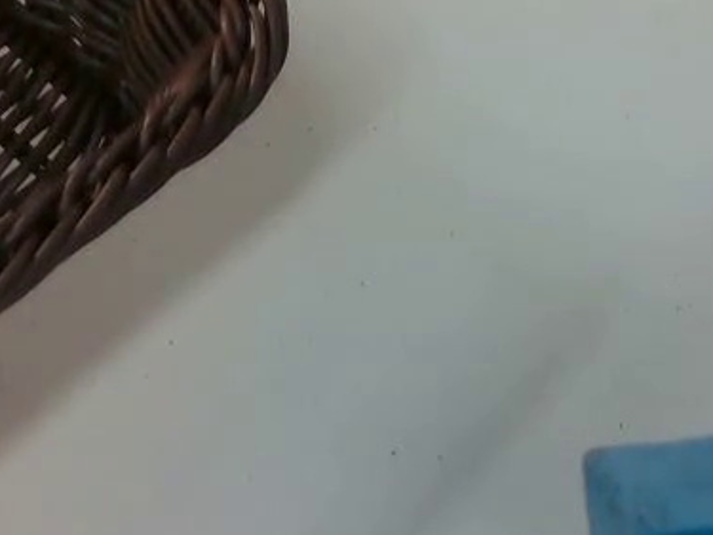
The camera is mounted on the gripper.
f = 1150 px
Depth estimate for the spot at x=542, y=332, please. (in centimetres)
39 cm

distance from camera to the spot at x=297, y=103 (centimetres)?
42 cm

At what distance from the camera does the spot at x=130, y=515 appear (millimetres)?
359 mm

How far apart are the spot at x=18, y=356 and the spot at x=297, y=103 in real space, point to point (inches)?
5 in

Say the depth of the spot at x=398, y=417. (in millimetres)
373 mm

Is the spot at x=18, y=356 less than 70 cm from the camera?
Yep

